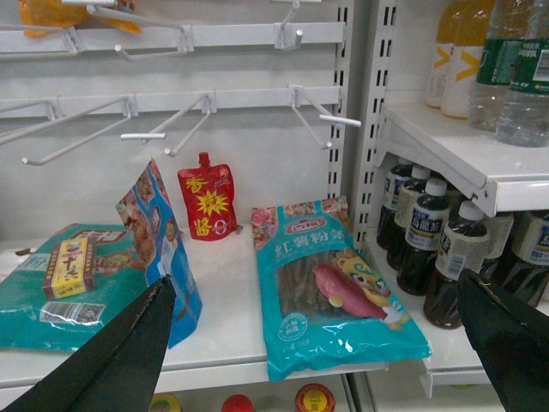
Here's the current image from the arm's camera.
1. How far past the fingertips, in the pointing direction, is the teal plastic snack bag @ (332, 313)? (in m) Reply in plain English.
The gripper's remaining advance to be level with the teal plastic snack bag @ (332, 313) is 0.249 metres.
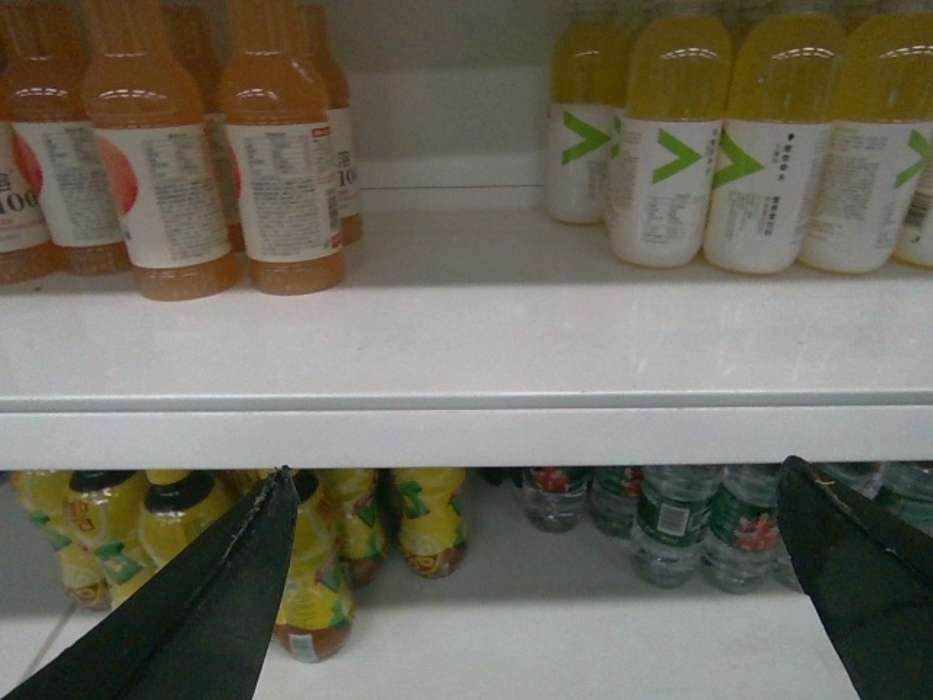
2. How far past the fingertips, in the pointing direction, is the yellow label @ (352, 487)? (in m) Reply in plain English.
The gripper's remaining advance to be level with the yellow label @ (352, 487) is 0.291 metres.
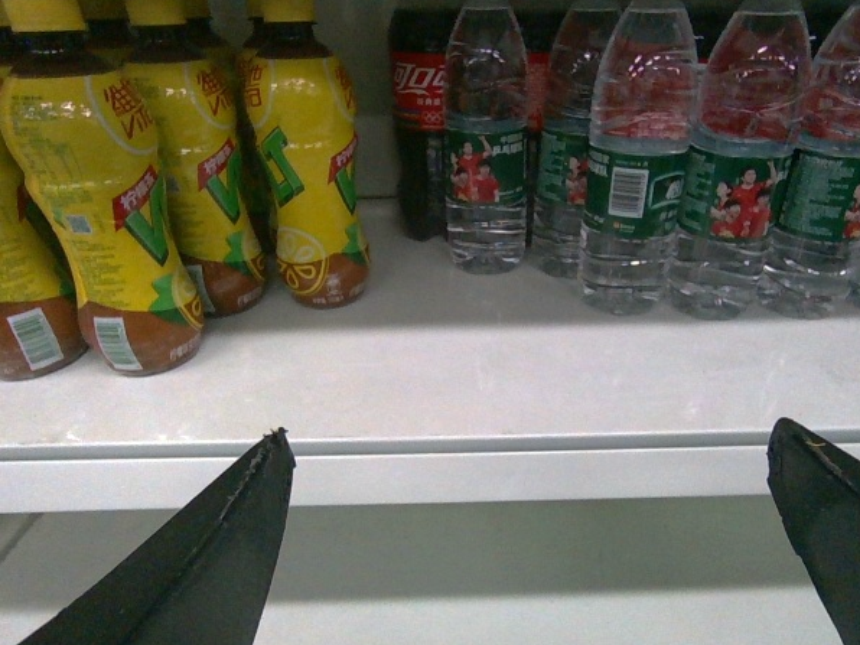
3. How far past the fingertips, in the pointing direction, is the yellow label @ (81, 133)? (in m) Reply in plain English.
The gripper's remaining advance to be level with the yellow label @ (81, 133) is 0.212 metres.
